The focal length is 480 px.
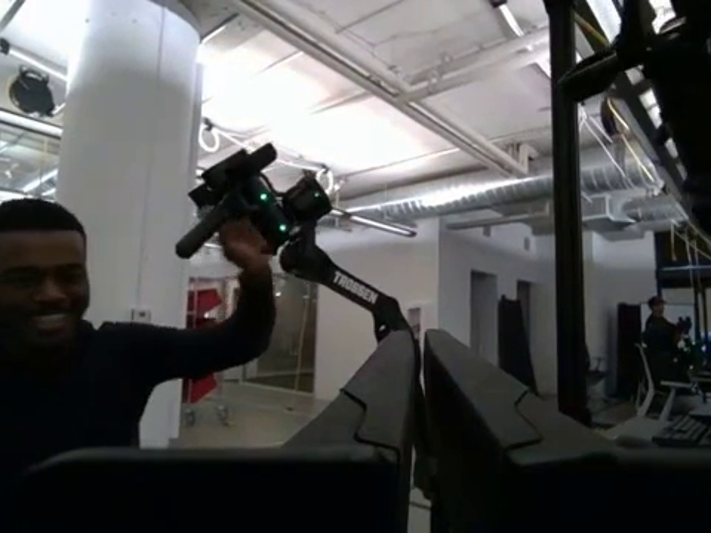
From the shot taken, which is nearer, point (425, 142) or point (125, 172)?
point (125, 172)

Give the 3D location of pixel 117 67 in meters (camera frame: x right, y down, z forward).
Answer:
(-1.235, -1.035, 2.528)

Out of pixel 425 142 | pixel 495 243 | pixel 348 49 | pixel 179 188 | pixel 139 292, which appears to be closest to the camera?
pixel 139 292

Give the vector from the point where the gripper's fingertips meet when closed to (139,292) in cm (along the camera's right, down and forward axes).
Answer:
(-104.1, 10.5, 221.6)

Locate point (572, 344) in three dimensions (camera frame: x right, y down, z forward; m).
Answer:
(0.335, 0.120, 0.731)

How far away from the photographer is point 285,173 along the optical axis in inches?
204.36

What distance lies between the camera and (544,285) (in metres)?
5.55

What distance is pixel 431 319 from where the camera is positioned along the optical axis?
17.018 feet

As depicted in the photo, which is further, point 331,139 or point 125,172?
point 331,139

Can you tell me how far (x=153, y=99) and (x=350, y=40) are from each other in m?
1.39

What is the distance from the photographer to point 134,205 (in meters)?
2.41

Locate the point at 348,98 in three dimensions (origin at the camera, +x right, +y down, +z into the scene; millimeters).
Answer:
(-52, -1362, 3911)

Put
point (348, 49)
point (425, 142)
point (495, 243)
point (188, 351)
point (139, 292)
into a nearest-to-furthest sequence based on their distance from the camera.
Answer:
point (188, 351)
point (139, 292)
point (348, 49)
point (425, 142)
point (495, 243)

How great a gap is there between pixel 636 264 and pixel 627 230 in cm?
37.2

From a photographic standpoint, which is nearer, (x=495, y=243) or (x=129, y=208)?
(x=129, y=208)

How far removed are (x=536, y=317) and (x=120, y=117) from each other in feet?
15.08

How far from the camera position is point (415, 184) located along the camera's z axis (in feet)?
16.94

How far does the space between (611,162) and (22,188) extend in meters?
5.83

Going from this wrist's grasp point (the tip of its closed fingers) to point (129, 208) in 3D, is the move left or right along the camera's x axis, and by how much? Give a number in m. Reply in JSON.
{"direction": "left", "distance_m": 1.125}

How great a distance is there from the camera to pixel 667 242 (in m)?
4.83

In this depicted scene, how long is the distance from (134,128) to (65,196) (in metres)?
0.48

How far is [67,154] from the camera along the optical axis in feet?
8.25

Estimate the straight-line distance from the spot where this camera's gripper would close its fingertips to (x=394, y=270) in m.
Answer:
5.39

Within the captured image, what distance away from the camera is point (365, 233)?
567.2cm

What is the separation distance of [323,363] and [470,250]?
2097 mm

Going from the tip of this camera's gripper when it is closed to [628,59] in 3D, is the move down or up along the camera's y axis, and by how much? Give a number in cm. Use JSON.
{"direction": "up", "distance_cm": 19.4}

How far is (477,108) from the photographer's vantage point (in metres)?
3.90
